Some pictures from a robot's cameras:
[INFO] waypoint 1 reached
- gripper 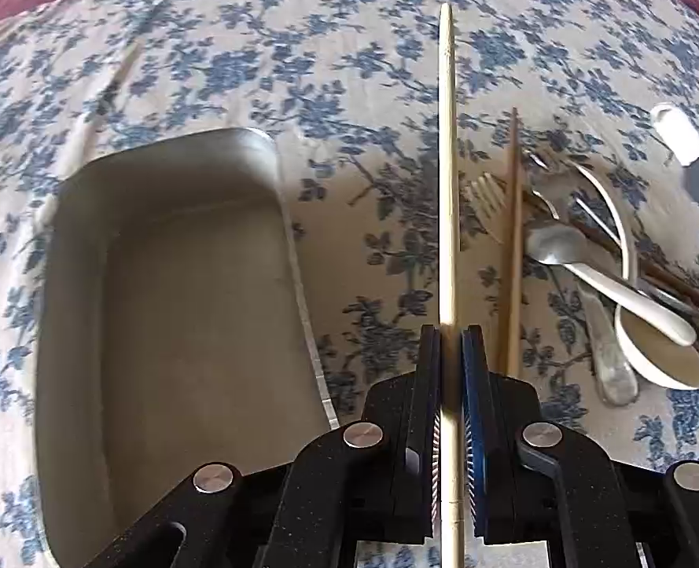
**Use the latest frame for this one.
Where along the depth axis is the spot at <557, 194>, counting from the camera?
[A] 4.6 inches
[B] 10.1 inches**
B

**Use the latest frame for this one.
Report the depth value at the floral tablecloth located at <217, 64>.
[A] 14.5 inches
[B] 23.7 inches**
A

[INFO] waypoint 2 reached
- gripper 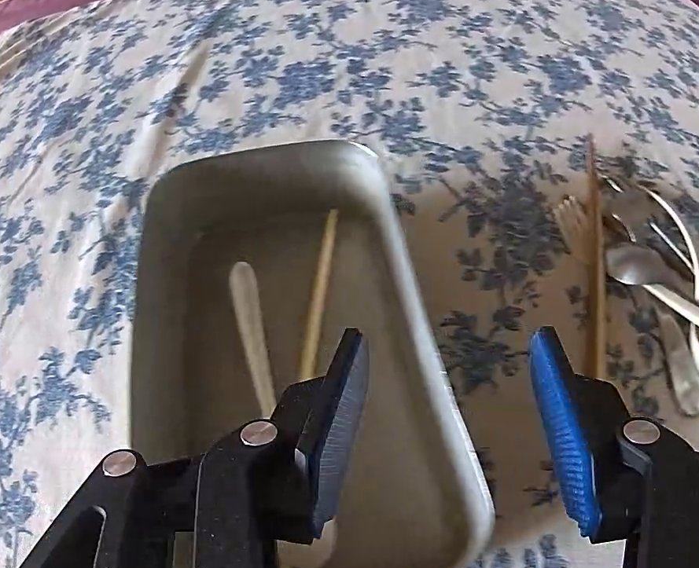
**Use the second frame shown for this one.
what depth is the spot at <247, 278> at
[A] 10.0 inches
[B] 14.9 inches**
A

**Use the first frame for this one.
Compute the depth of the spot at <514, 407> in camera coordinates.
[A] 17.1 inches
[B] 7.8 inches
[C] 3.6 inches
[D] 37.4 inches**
C

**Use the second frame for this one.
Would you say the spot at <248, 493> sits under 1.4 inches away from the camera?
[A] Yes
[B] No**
B

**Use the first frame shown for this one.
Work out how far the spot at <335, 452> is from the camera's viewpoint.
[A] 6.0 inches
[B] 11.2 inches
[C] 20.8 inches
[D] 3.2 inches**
D

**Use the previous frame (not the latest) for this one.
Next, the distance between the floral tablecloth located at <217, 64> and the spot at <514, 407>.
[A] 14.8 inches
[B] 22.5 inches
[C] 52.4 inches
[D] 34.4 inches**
A

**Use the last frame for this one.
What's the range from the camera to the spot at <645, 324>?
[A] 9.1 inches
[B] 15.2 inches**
A

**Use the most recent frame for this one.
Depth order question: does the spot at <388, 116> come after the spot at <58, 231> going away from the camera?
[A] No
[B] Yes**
B

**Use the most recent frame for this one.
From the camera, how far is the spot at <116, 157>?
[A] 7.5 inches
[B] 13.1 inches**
B

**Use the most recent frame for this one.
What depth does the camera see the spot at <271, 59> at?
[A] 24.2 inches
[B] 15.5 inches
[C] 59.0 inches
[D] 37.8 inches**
B

